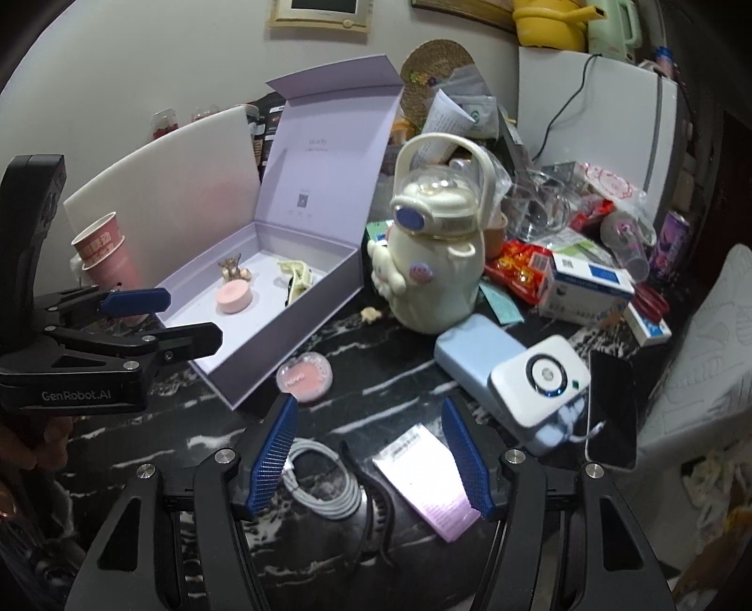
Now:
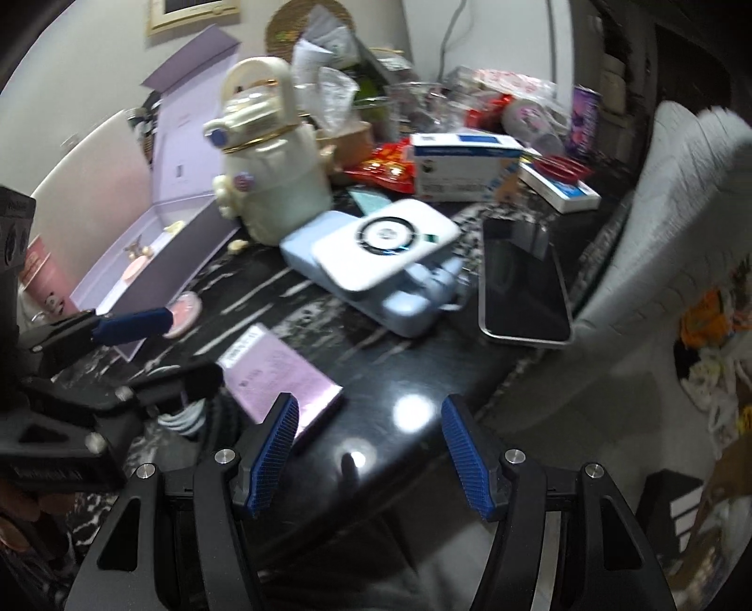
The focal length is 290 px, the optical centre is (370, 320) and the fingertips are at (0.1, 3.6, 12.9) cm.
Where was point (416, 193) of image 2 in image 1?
[539, 306]
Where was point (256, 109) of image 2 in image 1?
[452, 203]
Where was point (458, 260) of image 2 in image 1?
[582, 400]
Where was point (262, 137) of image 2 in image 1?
[457, 237]
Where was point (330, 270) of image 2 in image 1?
[505, 401]
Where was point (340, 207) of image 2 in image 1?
[477, 306]
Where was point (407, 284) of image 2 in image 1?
[553, 419]
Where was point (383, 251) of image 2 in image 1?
[546, 392]
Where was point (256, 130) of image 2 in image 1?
[452, 228]
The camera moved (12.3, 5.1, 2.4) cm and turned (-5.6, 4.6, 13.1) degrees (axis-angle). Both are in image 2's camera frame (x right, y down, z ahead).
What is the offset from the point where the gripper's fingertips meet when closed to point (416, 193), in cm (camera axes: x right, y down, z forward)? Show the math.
Same point in image 1: (539, 306)
Lens distortion: too large to triangulate
Depth by eye ≈ 30.5 cm
Right of the camera ≈ 5.2 cm
Down from the camera ≈ -14.5 cm
From the fingertips = (right, down, depth) - fingertips = (5.2, -14.5, 30.5) - (0.1, 3.6, 12.9) = (5.1, -18.1, 17.6) cm
Would the fingertips close on that exact spot? no
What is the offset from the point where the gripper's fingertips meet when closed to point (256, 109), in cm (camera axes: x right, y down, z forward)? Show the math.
Same point in image 1: (452, 203)
Lens distortion: too large to triangulate
Depth by eye ≈ 18.2 cm
Right of the camera ≈ -9.6 cm
Down from the camera ≈ -17.8 cm
From the fingertips = (right, down, depth) - fingertips = (-9.6, -17.8, 18.2) - (0.1, 3.6, 12.9) = (-9.7, -21.4, 5.3) cm
Would the fingertips close on that exact spot? no
